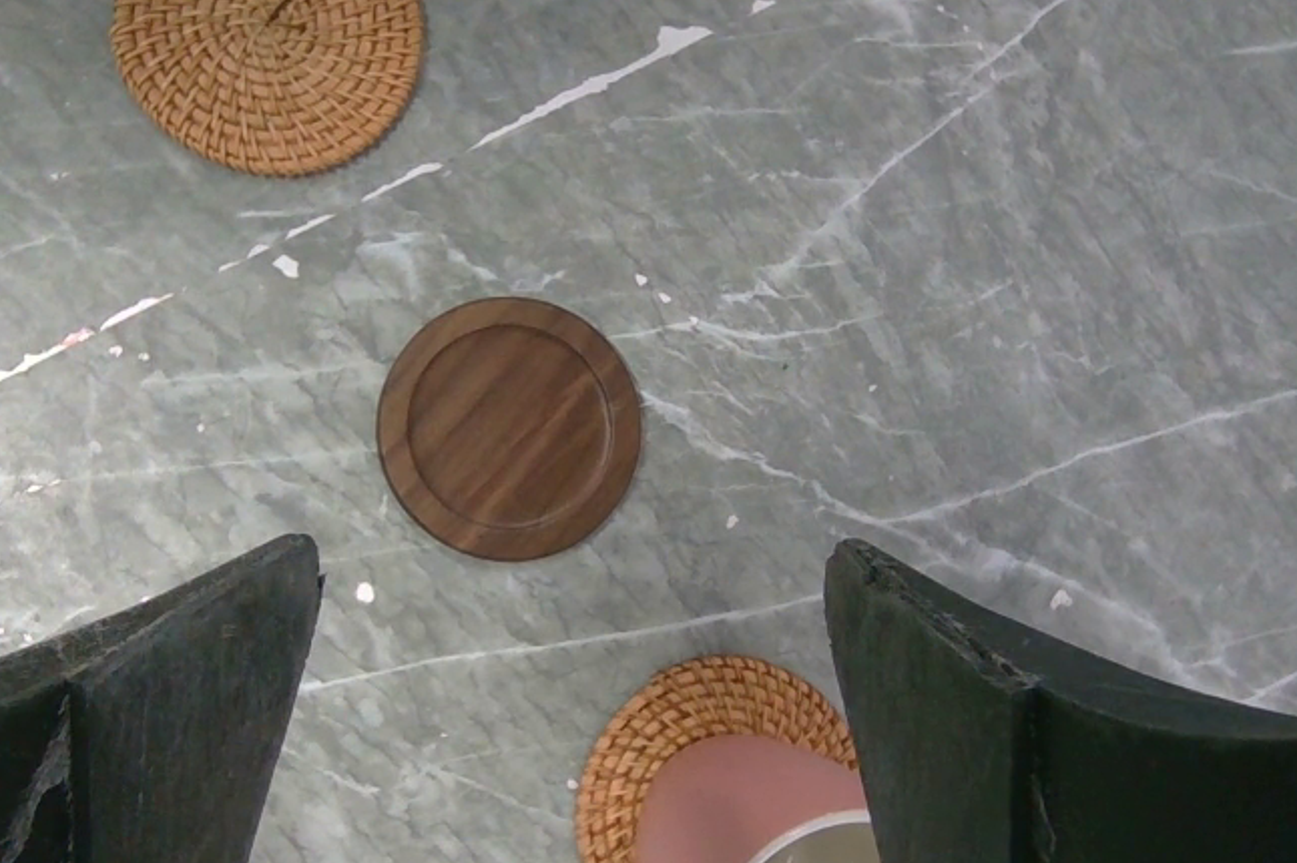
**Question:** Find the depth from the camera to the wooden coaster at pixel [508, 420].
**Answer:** 29.8 centimeters or so.

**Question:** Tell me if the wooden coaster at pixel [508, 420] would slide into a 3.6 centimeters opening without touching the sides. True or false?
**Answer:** false

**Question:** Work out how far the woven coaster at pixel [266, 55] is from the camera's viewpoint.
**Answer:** 28.7 centimeters from the camera.

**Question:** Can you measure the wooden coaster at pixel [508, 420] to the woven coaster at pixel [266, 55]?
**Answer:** Best guess: 14.5 centimeters.

